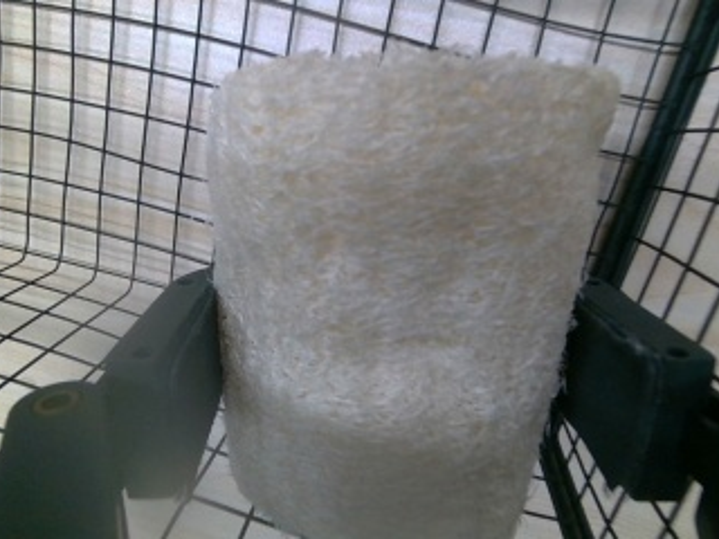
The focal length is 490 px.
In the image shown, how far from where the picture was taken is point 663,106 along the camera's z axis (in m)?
0.119

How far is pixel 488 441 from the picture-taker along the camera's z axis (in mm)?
74

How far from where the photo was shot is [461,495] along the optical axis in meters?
0.077

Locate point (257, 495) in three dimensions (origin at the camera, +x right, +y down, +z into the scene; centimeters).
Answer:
(-1.8, 4.0, 8.6)

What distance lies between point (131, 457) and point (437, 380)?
0.142 feet

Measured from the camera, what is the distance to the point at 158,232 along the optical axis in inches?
5.96

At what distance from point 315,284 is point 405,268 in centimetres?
1.2

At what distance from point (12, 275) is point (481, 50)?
168mm

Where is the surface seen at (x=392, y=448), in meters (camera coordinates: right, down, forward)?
(0.005, 0.026, 0.072)

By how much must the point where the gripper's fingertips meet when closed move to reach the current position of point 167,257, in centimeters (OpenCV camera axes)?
(-6.5, -1.0, 4.1)

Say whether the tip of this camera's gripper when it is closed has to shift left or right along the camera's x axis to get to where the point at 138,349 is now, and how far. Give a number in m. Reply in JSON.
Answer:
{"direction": "left", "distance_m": 0.035}

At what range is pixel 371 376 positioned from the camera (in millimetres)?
69

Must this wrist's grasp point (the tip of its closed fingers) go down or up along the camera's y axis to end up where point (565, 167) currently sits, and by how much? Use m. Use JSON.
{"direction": "up", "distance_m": 0.019}

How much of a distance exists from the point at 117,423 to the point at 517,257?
0.058 meters

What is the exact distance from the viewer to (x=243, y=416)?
8.2 centimetres

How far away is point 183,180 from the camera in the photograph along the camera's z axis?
0.145 m

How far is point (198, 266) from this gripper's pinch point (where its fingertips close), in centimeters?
6.8

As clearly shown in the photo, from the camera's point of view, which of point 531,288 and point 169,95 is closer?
point 531,288

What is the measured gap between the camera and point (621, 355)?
0.240 feet

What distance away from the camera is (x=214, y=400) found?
8.3cm

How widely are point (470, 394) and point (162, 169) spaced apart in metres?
0.116

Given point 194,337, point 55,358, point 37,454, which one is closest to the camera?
point 37,454

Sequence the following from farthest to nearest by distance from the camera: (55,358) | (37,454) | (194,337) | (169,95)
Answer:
1. (55,358)
2. (169,95)
3. (194,337)
4. (37,454)

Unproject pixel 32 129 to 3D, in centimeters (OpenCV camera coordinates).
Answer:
(-10.4, -4.5, 14.9)

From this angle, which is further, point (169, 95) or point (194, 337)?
point (169, 95)

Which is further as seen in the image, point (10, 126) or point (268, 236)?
point (10, 126)

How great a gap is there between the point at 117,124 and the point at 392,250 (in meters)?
0.120
